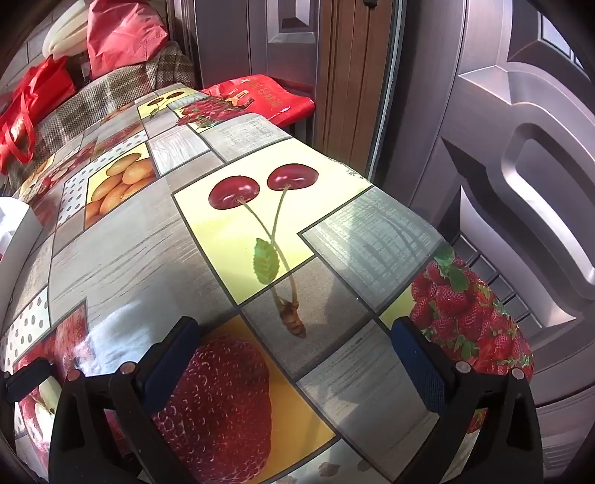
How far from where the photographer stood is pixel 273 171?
180 millimetres

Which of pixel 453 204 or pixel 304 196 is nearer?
pixel 304 196

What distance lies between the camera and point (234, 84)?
1.839 feet

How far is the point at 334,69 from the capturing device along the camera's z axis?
254mm

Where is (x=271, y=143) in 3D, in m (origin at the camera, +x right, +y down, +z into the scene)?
(-0.023, -0.106, 0.205)

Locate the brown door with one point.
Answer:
(521,185)

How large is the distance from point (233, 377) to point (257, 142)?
0.663 feet

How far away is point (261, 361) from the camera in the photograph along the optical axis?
0.332 ft

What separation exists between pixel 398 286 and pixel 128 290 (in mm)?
168

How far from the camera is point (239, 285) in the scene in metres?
0.124

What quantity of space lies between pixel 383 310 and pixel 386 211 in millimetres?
69

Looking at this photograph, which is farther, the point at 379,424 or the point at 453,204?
the point at 453,204

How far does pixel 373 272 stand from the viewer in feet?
0.410

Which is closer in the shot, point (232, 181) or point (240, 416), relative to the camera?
point (240, 416)

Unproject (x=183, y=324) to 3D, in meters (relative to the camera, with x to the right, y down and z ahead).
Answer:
(-0.053, 0.034, 0.096)

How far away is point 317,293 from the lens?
4.74 inches

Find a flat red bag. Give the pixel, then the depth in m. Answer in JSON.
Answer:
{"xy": [264, 97], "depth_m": 0.525}

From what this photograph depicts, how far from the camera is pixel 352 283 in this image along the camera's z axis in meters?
0.123

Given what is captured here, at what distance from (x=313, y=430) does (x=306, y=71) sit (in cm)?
64.3
